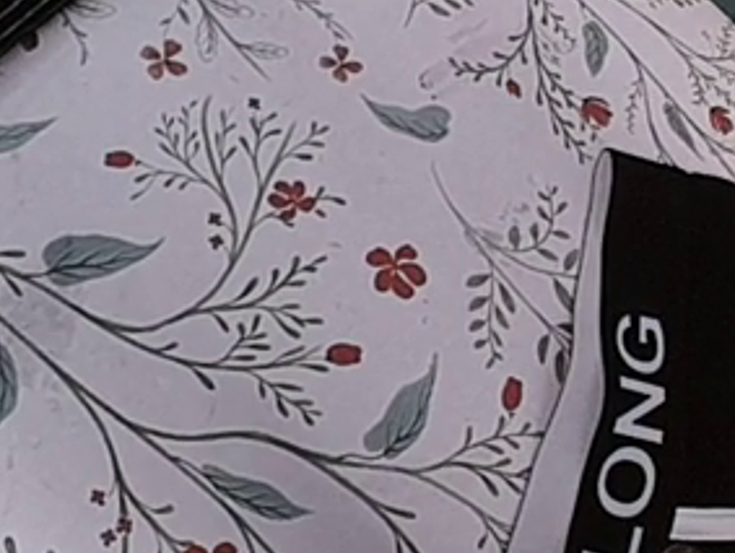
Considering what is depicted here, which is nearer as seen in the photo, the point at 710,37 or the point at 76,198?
the point at 76,198

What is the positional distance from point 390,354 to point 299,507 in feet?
0.159

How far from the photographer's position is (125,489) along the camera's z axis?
0.699 ft

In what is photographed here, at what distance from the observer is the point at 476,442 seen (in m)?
0.240

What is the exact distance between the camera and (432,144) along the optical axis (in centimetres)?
26.7

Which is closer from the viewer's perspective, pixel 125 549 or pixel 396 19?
pixel 125 549

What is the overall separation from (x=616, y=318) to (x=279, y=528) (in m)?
0.115

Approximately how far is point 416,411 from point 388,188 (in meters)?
0.066

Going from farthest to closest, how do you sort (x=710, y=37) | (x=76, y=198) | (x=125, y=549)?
(x=710, y=37), (x=76, y=198), (x=125, y=549)

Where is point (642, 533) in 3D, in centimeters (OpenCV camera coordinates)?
(7.8, 7.3, 23.6)

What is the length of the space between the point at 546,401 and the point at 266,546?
3.48 inches

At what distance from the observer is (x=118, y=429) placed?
217 mm

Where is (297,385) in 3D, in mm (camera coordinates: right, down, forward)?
(-18, 29, 233)

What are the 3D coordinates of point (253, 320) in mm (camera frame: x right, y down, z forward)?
(-30, 12, 236)

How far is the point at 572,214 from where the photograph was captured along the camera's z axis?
27.1cm

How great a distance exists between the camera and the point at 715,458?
248mm

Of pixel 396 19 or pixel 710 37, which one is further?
pixel 710 37

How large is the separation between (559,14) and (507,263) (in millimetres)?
99

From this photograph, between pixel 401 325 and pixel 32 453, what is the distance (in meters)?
0.104

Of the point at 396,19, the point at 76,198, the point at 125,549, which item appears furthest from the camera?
the point at 396,19

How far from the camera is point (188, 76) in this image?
0.833ft

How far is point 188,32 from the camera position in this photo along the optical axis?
0.259m

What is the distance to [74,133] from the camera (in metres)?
0.239
